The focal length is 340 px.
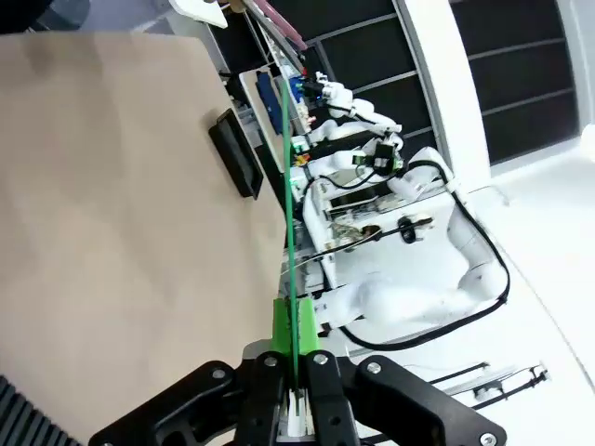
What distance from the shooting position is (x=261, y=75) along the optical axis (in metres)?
2.067

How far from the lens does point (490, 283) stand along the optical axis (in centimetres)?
81.5

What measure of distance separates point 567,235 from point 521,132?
85.73 inches

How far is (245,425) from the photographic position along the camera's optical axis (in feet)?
0.253

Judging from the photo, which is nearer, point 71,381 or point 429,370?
point 71,381

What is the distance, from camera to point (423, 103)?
443.2cm

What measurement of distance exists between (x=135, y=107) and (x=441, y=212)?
4867 millimetres

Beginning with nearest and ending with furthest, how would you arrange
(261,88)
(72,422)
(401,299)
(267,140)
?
1. (72,422)
2. (401,299)
3. (267,140)
4. (261,88)

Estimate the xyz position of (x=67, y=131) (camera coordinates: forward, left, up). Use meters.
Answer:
(0.266, 0.224, 0.095)

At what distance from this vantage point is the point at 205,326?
0.414 m

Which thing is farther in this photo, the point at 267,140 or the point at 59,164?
the point at 267,140

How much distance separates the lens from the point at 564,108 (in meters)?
4.171

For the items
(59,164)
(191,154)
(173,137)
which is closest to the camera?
(59,164)

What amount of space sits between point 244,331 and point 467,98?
4784 mm

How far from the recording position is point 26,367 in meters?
0.158

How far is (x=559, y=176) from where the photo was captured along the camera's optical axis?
13.033ft

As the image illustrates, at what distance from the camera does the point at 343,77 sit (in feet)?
14.248

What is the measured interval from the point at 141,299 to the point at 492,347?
3.120m

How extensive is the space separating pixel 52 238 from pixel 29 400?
0.131 meters

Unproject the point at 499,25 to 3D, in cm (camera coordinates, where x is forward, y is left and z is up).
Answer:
(367.4, -300.6, 300.2)

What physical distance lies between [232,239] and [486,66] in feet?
16.715

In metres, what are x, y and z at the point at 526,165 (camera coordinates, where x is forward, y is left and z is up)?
(4.543, -3.763, 1.021)

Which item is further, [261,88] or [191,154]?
[261,88]
